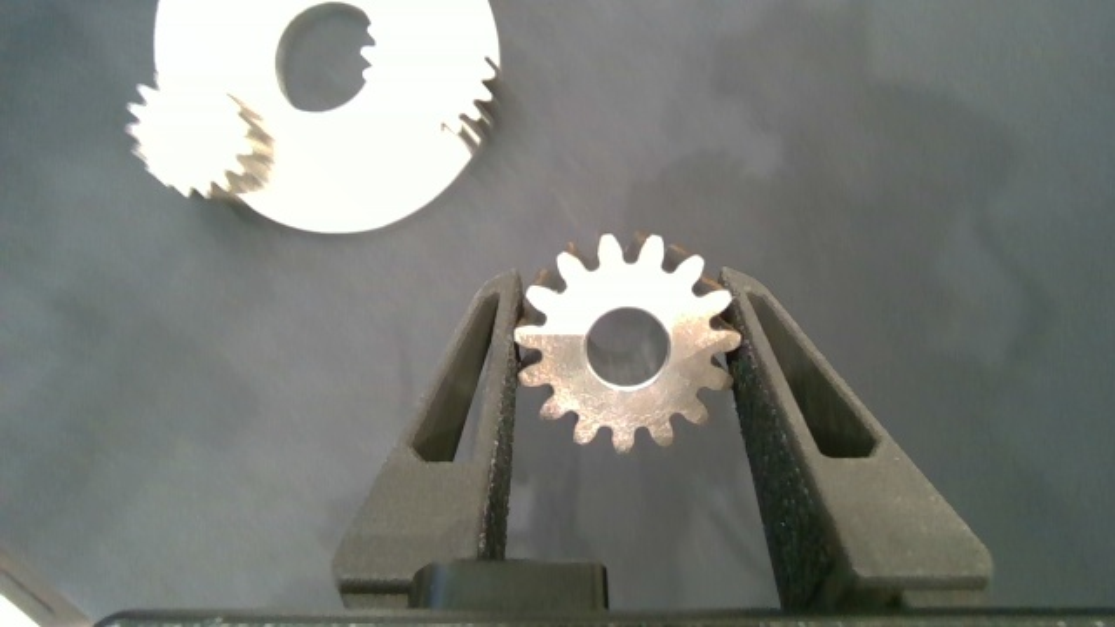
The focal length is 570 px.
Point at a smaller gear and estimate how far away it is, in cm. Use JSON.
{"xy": [202, 148], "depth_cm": 21.0}
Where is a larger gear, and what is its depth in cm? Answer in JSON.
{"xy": [621, 286], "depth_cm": 10.1}
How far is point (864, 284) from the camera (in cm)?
23.3
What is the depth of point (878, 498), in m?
0.07
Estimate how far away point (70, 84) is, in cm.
24.7
